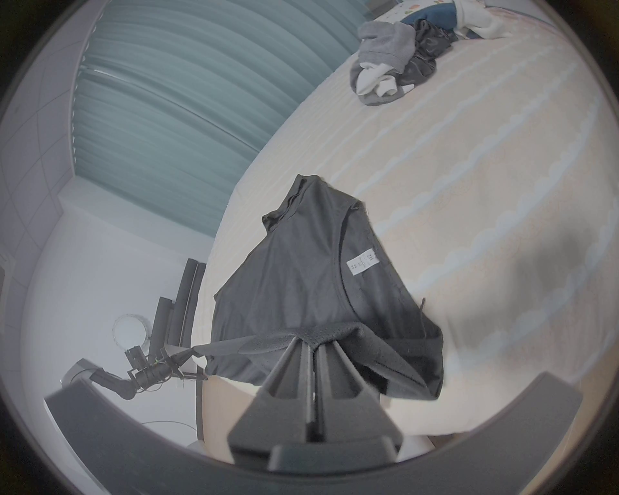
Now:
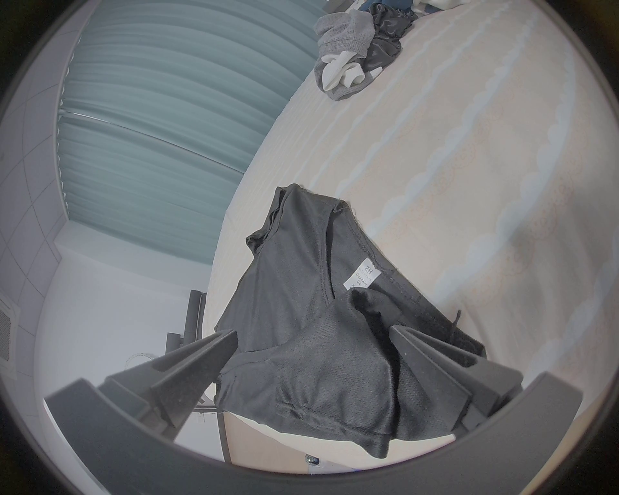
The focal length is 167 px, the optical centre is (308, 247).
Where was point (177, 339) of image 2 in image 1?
[168, 304]
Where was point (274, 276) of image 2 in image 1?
[287, 253]
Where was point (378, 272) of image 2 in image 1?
[377, 260]
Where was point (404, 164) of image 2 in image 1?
[414, 181]
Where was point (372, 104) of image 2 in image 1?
[398, 119]
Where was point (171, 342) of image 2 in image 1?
[162, 307]
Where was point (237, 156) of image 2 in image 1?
[253, 132]
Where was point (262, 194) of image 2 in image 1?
[279, 177]
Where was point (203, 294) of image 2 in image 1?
[200, 264]
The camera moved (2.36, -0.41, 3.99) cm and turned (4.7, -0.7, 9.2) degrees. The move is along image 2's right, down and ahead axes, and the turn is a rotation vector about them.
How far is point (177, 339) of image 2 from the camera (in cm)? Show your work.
Same point in image 1: (168, 304)
Lens distortion: too large to triangulate
Depth ≈ 151.8 cm
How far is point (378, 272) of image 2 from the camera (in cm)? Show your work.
Same point in image 1: (377, 260)
Lens distortion: small
Corrected for the turn = (377, 260) rotated by (-4.7, 0.7, -9.2) degrees = (382, 262)
Disparity in y = 262 − 272 = -10 px
Pixels from centre = 262 − 247 = 15 px
Depth = (focal length × move down − pixels from centre × move ahead) ÷ disparity = (167 × (-0.41) − 15 × 3.99) ÷ (-10) = (-68.47 − 59.85) ÷ (-10) = -128.32 ÷ (-10) = 12.8 cm
